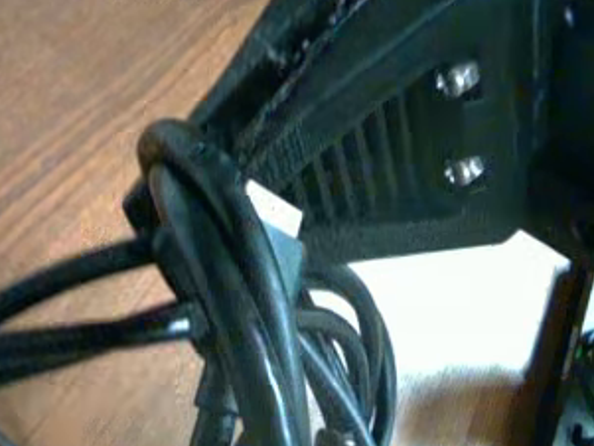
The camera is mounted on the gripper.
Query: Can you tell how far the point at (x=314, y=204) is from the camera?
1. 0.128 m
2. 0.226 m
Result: 1
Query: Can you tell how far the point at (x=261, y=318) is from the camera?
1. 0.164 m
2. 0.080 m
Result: 2
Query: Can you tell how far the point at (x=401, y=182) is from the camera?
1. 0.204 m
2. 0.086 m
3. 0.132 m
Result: 3
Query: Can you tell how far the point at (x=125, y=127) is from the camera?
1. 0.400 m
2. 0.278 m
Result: 1
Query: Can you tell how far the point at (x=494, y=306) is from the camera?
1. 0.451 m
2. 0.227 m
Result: 1
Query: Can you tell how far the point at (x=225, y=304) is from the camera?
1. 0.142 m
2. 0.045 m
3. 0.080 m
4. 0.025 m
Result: 3
